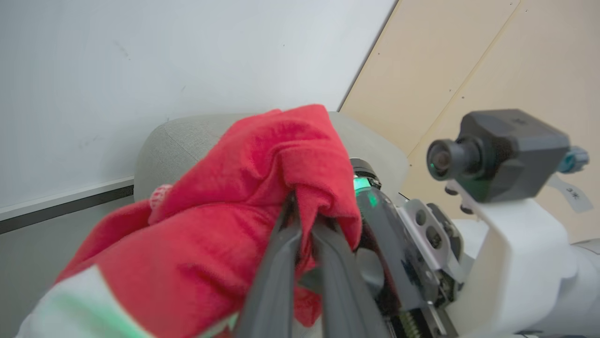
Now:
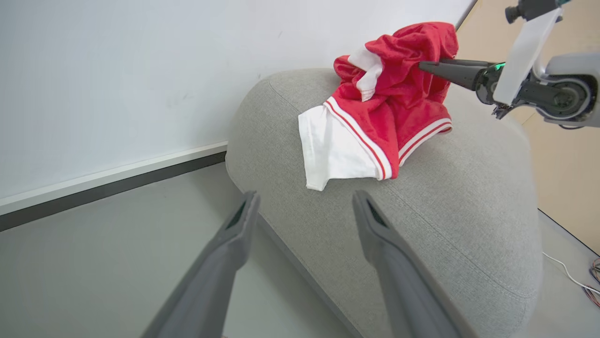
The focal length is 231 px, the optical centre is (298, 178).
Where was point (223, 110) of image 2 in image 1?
[134, 148]
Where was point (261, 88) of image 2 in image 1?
[157, 131]
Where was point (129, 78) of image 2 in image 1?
[41, 126]
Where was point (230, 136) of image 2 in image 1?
[135, 171]
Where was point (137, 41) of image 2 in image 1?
[49, 98]
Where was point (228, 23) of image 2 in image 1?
[132, 82]
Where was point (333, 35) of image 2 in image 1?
[235, 86]
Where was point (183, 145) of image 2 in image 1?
[95, 179]
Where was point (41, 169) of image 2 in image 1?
out of view
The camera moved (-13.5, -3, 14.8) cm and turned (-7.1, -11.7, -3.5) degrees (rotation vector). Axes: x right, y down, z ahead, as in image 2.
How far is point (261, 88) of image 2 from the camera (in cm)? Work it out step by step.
Match in image 1: (157, 131)
Lens distortion: small
Corrected for the turn = (157, 131) rotated by (7.1, 11.7, 3.5) degrees = (215, 99)
Disparity in x = 215 - 261 = -46 px
Pixels from centre = 215 - 298 = -83 px
Depth = (focal length * move right - pixels from centre * move ahead) / disparity = (231 * (-13.5) - (-83) * 14.8) / (-46) = (-3118.5 - (-1228.4)) / (-46) = -1890.1 / (-46) = 41.1 cm
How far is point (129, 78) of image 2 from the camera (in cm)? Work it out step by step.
Match in image 1: (41, 126)
Lens distortion: too large to triangulate
Estimated depth ≈ 37.7 cm
